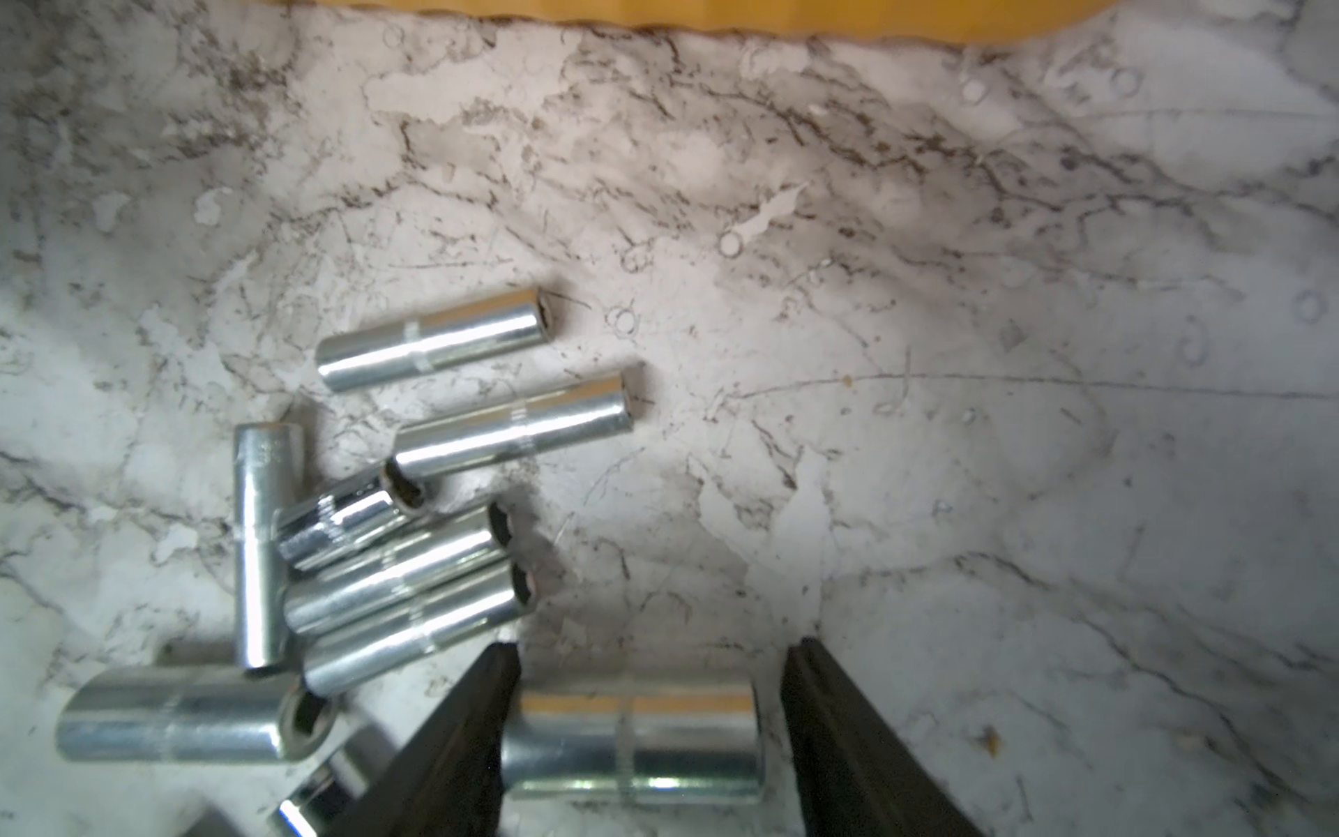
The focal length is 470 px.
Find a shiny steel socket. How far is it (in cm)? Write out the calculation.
Position in the image: (425, 344)
Endpoints: (317, 370), (545, 313)
Size in the image = √((545 − 317)² + (370 − 313)²) = 235 px
Actual size ≈ 5.2 cm
Depth = focal length × actual size ÷ size in the image = 470 × 5.2 ÷ 235 = 10.4 cm
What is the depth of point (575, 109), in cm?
10.1
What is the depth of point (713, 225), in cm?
9.9
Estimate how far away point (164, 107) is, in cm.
10.9
